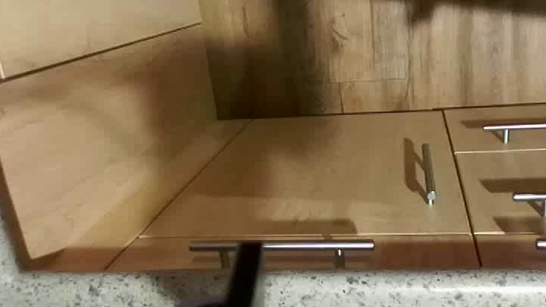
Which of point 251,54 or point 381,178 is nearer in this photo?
point 381,178

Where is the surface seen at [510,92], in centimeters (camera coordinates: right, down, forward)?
(52.9, -13.7, 121.7)

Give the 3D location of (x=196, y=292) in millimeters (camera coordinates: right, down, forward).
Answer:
(-74, 134, 528)

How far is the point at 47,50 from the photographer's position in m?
0.668

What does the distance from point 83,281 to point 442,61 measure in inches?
37.21

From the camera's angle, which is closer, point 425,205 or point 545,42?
point 425,205

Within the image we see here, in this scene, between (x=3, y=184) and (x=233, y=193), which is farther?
(x=233, y=193)

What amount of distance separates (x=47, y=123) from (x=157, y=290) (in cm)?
25.6

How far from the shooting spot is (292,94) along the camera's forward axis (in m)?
1.323

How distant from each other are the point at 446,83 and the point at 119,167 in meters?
0.766

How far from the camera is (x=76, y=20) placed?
0.742 meters

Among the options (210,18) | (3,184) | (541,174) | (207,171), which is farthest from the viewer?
(210,18)

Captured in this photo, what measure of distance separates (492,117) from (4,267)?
0.892 metres

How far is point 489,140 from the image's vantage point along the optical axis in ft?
3.072

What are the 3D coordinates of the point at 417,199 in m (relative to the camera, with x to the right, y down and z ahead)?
(0.192, 0.061, 0.722)

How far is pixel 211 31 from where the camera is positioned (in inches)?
51.61

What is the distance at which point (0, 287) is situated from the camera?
1.881 ft

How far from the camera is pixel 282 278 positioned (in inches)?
19.96

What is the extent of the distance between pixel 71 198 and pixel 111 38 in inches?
10.27

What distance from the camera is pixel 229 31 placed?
4.277 feet

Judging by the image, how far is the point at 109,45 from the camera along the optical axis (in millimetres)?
827

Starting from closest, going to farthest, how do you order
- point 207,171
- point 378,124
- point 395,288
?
point 395,288
point 207,171
point 378,124

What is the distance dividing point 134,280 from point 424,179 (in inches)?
17.48
